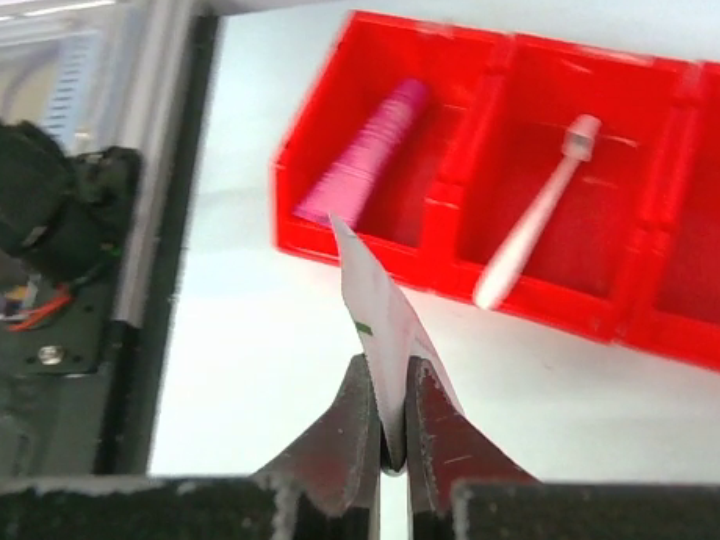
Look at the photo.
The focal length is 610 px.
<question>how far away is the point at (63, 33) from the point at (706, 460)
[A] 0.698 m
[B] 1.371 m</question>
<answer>A</answer>
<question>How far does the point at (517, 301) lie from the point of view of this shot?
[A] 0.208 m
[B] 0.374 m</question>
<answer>B</answer>
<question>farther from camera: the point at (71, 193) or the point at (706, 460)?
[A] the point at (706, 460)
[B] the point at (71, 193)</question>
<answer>B</answer>
